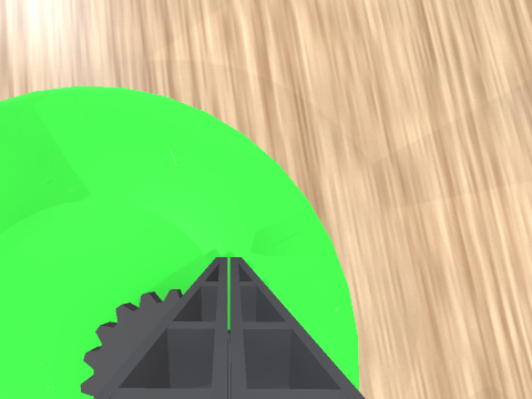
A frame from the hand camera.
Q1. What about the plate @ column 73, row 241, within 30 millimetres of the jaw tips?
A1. no

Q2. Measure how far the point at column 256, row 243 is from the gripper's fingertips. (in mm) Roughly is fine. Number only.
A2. 16

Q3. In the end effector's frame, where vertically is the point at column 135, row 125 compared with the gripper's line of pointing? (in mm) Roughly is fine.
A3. up by 44

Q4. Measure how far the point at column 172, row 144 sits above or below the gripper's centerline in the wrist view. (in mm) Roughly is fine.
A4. up by 37

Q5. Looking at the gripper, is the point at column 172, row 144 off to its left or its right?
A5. left

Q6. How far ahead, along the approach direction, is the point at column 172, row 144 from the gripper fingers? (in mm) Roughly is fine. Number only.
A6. 26

